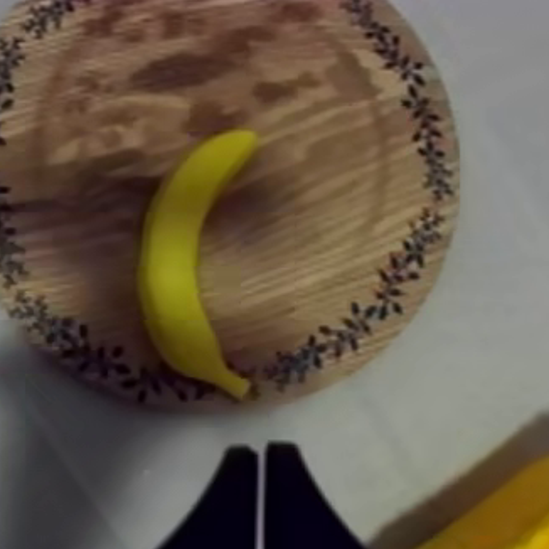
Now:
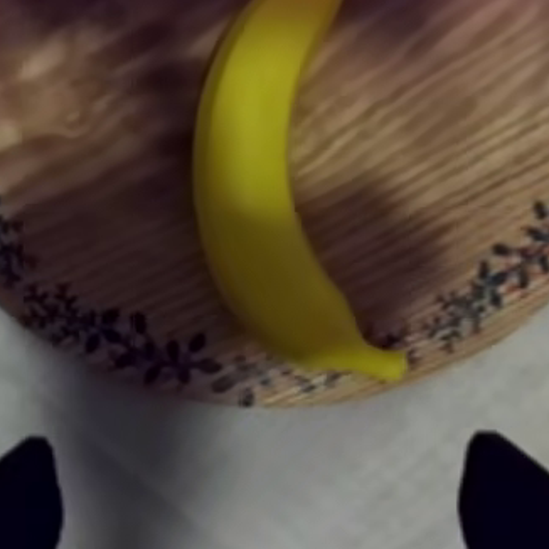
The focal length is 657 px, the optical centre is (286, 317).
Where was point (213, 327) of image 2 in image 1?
[130, 344]
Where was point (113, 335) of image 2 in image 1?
[66, 335]
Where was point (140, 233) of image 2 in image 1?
[98, 274]
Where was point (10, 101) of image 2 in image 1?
[37, 174]
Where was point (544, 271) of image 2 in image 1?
[353, 349]
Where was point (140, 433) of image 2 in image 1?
[64, 413]
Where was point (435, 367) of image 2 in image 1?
[269, 400]
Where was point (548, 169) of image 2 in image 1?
[363, 282]
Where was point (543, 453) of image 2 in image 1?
[349, 493]
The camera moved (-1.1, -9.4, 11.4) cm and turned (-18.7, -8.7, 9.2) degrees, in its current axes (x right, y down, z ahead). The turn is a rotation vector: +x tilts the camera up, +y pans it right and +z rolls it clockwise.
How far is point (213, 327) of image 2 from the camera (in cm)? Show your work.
Same point in image 1: (130, 344)
Lens distortion: small
With the camera's turn undone = (130, 344) rotated by (18.7, 8.7, -9.2) degrees = (218, 144)
Parallax in y = 144 - 327 = -183 px
Pixels from centre = 144 - 317 = -173 px
Depth = (focal length * move down - pixels from centre * move ahead) / parallax = (657 * (-9.4) - (-173) * 11.4) / (-183) = (-6175.8 - (-1972.2)) / (-183) = -4203.6 / (-183) = 23.0 cm
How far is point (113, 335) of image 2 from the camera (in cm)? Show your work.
Same point in image 1: (66, 335)
Lens distortion: too large to triangulate
Depth by eye ≈ 22.8 cm
